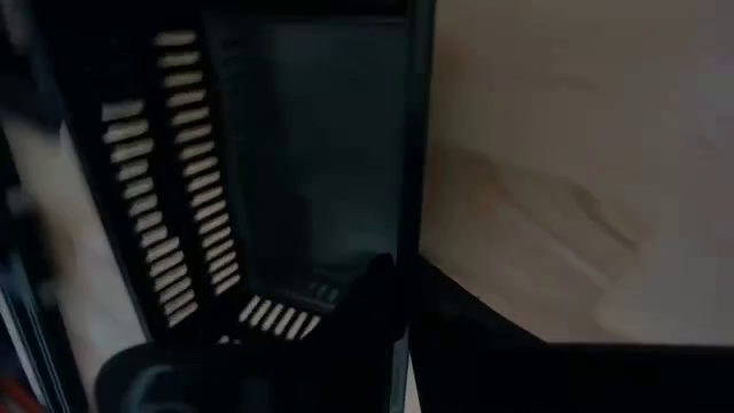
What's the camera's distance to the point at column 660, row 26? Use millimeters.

101

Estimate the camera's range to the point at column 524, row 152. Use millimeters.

129

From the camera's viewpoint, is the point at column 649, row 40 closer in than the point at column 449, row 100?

yes

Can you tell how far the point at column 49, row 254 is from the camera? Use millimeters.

391

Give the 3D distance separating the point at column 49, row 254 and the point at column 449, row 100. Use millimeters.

458

